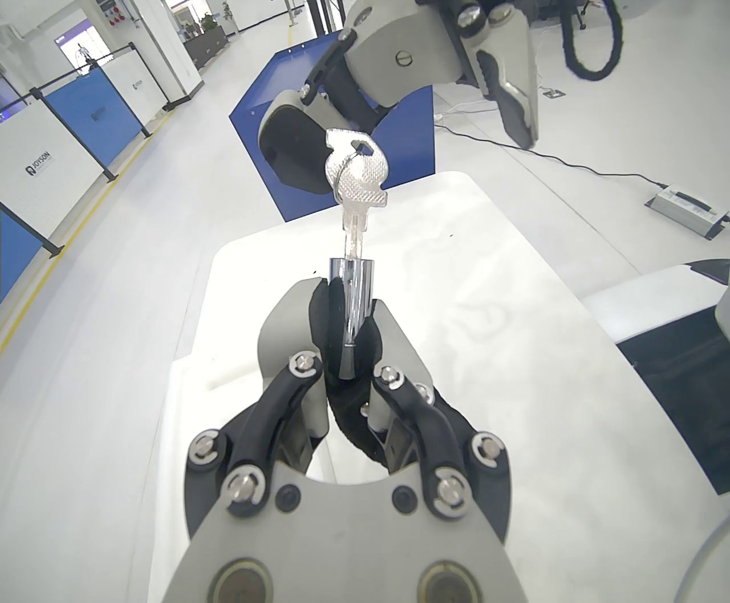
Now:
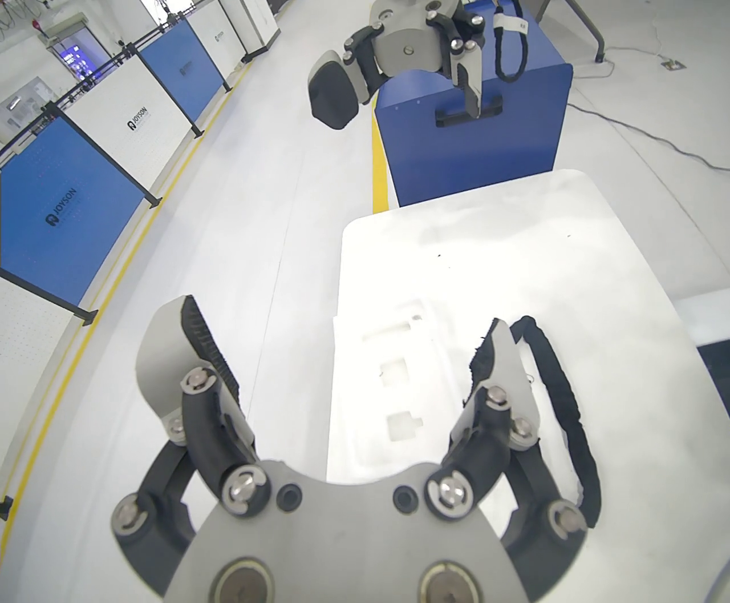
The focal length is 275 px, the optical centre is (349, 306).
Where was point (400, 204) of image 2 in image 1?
[284, 222]
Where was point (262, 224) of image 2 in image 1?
[172, 265]
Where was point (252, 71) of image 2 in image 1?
[174, 118]
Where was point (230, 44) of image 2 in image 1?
[149, 92]
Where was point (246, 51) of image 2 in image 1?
[168, 100]
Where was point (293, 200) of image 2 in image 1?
[207, 237]
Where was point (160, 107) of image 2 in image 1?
[66, 152]
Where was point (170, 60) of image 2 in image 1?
[80, 105]
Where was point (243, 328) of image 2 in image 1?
[142, 386]
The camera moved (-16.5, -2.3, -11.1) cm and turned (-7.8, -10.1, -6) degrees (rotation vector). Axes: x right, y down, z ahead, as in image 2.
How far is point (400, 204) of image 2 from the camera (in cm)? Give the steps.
Match in image 1: (284, 222)
Lens distortion: small
With the camera's turn undone = (284, 222) rotated by (7.8, 10.1, 6) degrees = (343, 177)
Parallax in x = 343 - 400 = -57 px
Pixels from centre = 343 - 349 = -6 px
Depth = (focal length × move right - pixels from centre × move ahead) / parallax = (275 × (-16.5) - (-6) × (-11.1)) / (-57) = (-4537.5 - 66.6) / (-57) = -4604.1 / (-57) = 80.8 cm
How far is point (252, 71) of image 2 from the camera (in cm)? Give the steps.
Match in image 1: (174, 118)
Lens distortion: too large to triangulate
Depth ≈ 435.9 cm
